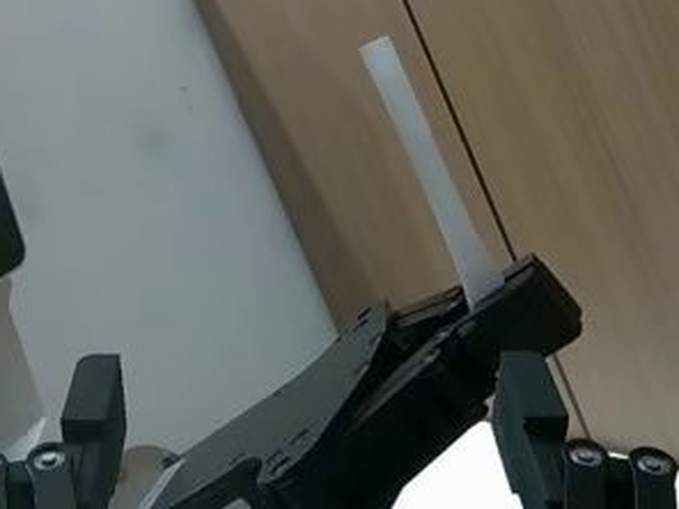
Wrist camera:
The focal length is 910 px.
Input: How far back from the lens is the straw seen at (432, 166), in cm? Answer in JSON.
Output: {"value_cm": 22.0}
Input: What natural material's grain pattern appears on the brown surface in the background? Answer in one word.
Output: Wood
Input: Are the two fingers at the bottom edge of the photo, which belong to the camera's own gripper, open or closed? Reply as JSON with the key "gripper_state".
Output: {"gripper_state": "open"}
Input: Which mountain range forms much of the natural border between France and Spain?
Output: The Pyrenees
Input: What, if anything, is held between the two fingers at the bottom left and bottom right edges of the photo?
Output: Nothing, as far as can be seen
